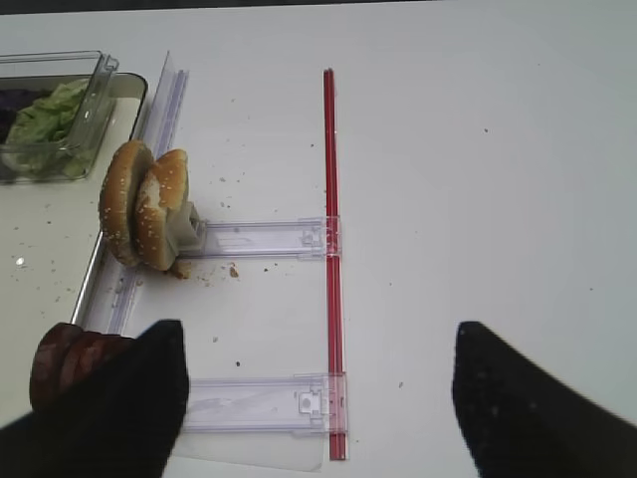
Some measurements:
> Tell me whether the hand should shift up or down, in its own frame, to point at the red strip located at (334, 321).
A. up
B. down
B.
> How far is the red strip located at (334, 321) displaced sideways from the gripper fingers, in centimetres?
Right 1.1 centimetres
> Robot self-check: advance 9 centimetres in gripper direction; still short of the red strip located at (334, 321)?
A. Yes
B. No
A.
